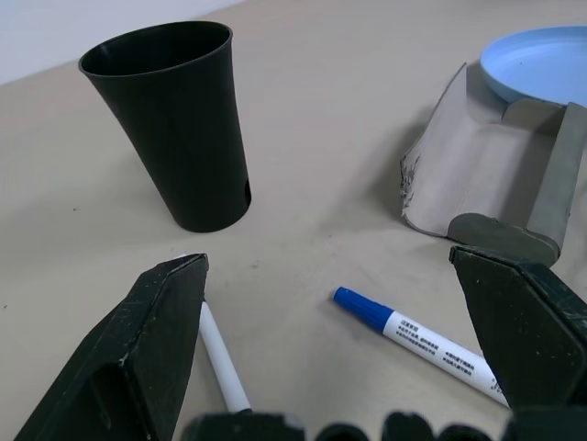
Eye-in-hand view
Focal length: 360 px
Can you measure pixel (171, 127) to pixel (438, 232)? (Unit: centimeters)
15.1
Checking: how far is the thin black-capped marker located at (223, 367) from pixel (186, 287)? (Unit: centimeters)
8.0
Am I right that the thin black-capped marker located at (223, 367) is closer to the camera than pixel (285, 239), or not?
Yes.
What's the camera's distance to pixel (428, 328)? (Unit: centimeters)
16.4
